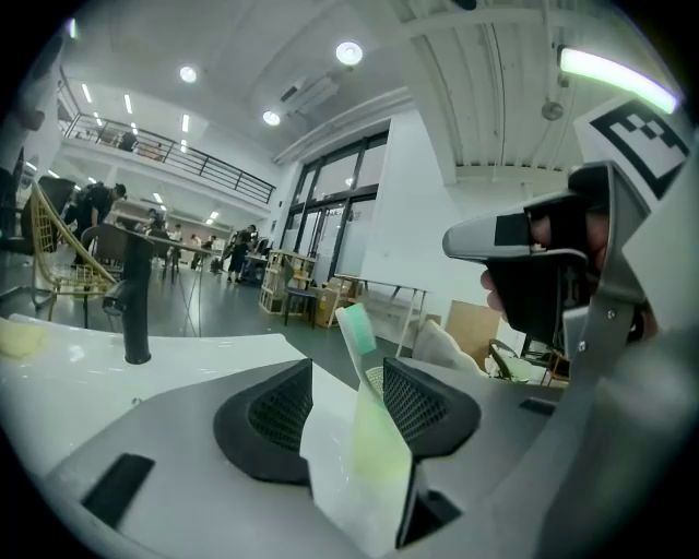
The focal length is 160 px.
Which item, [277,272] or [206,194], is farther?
[206,194]

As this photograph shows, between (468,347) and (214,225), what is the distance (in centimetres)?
773.4

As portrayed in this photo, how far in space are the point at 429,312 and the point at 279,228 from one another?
4.416 m

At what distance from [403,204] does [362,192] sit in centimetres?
114.4

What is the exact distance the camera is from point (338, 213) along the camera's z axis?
3605 mm

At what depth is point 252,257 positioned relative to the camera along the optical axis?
372.3cm

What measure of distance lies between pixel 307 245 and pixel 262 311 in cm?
235.9

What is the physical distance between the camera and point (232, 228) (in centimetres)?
544.5

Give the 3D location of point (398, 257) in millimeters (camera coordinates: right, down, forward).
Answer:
(692, -314, 2360)

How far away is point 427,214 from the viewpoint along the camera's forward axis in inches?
84.55

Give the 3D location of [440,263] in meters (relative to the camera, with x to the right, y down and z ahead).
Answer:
(1.166, -0.193, 1.986)

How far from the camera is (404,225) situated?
2.346 metres

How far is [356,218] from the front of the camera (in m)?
3.321

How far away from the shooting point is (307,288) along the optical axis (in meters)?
2.404

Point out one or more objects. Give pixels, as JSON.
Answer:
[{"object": "toothbrush", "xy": [356, 328]}]

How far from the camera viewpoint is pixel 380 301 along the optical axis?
2.175 metres

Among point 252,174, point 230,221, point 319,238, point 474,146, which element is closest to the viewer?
point 474,146

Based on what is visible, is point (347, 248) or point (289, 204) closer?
point (347, 248)
